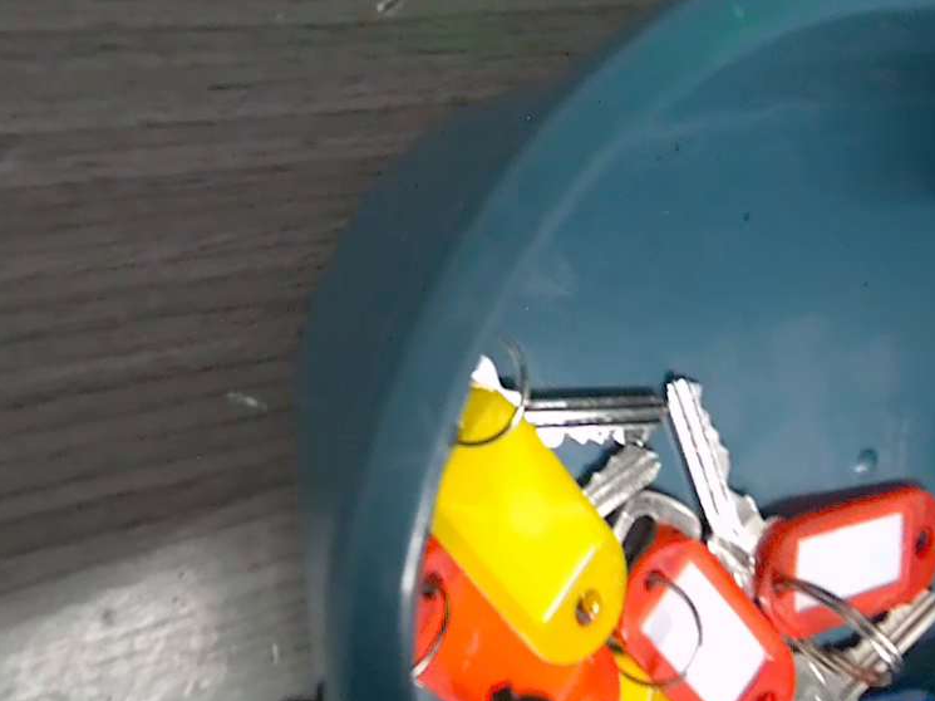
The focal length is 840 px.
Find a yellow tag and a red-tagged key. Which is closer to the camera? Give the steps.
Yellow tag: pixel (523, 534), depth ≈ 11.2 cm
Red-tagged key: pixel (699, 638), depth ≈ 13.2 cm
Comparison: 11.2 < 13.2
Closer to the camera: yellow tag
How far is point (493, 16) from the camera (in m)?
0.124
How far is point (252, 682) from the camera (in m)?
0.126
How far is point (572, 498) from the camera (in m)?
0.116
